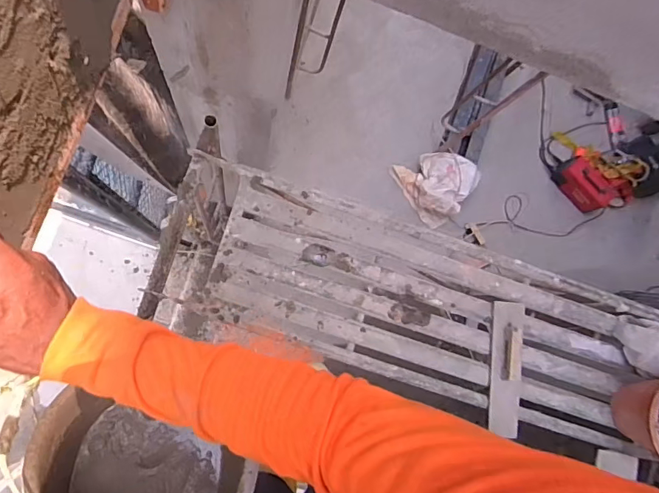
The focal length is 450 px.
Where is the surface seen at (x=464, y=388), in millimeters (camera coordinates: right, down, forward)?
(398, 433, 1374)

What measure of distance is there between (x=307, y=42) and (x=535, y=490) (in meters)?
2.781

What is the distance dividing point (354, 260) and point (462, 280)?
13.70 inches

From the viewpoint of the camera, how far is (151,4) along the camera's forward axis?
40.08 inches

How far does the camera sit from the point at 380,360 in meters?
1.353

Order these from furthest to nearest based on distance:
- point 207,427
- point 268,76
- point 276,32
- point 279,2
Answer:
point 268,76
point 276,32
point 279,2
point 207,427

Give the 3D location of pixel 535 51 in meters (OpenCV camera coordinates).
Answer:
(0.366, -0.349, 0.880)

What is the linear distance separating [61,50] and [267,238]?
78.6 cm

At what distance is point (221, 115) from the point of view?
1.620 metres

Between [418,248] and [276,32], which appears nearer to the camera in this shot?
[276,32]

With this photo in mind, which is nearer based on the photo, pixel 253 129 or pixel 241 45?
pixel 241 45

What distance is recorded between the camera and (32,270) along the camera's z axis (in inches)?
11.94

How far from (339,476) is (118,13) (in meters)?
0.842

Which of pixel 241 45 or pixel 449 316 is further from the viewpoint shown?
pixel 449 316

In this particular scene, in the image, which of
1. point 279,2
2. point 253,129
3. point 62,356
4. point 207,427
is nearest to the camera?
point 62,356

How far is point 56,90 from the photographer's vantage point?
0.635 m

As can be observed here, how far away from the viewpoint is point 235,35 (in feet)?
3.674

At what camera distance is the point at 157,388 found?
0.335 metres

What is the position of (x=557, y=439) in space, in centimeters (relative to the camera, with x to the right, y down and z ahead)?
(68.4, 59.2, 140.7)

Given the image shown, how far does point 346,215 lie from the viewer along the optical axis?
4.533ft

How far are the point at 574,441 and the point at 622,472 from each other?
0.445 feet

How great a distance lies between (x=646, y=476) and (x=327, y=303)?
1.121 meters

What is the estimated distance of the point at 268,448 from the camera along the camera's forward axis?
1.168ft
